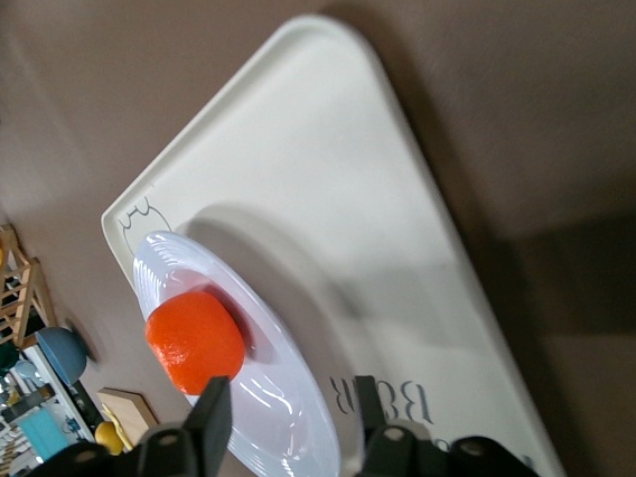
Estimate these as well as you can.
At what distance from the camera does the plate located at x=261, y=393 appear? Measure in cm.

I'd estimate 31.5cm.

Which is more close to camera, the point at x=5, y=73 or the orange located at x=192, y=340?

the orange located at x=192, y=340

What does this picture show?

A robot gripper's dark fingers are near a shiny pale plate holding a round orange object, with a large white tray on a brown surface.

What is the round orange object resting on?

A shiny pale plate

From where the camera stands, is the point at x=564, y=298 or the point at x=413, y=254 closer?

Closer: the point at x=564, y=298

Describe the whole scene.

A large white tray with dark printed markings lies on a brown surface, and a shiny pale plate with a round orange object sits over part of it. Dark gripper fingers reach in from the bottom edge. At the lower left are a wooden rack, a blue rounded object, a yellow object, a wooden block and other assorted items.

